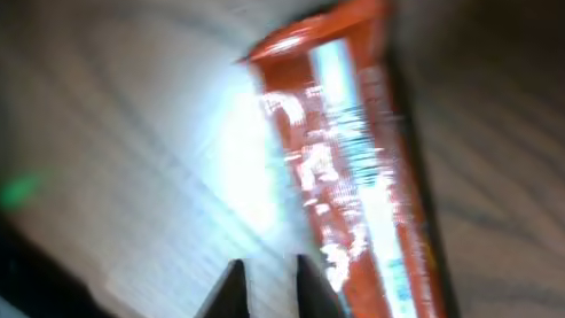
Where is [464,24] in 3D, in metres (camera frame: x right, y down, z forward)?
(0.061, -0.045, 0.126)

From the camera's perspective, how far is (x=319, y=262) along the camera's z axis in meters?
0.178

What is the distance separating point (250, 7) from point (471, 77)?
3.28 inches

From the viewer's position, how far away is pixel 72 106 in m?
0.177

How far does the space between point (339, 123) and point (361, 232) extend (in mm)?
48

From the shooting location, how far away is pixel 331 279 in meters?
0.177

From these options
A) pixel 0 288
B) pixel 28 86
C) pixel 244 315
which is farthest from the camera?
pixel 0 288

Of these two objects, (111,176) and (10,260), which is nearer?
(111,176)

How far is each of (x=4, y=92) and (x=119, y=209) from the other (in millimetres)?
85

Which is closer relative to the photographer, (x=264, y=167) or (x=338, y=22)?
(x=338, y=22)

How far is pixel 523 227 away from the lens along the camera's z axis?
0.149 meters

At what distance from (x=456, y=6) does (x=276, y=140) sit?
0.081 metres

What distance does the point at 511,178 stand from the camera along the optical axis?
0.142 metres

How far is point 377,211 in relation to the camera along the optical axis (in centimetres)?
15.2

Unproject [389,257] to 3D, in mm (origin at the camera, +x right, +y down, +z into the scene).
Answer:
(44, 41, 159)

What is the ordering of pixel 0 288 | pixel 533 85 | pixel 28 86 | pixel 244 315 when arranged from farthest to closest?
pixel 0 288 > pixel 28 86 > pixel 533 85 > pixel 244 315

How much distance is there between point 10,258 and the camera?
0.236 metres

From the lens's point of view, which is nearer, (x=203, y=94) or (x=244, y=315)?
(x=244, y=315)

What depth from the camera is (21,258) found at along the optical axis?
235mm

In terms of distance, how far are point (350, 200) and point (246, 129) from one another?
52mm

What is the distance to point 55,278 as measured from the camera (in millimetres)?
234

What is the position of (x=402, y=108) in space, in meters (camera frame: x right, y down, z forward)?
(0.045, -0.019, 0.141)

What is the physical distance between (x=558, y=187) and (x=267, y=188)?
0.111m
